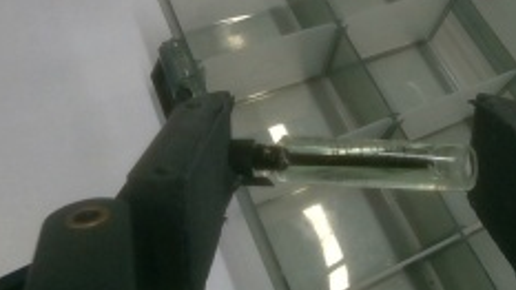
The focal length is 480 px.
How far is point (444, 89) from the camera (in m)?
0.245
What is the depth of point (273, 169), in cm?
8.6
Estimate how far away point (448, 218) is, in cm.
17.1
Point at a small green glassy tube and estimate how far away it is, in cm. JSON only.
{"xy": [388, 164], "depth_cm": 8.4}
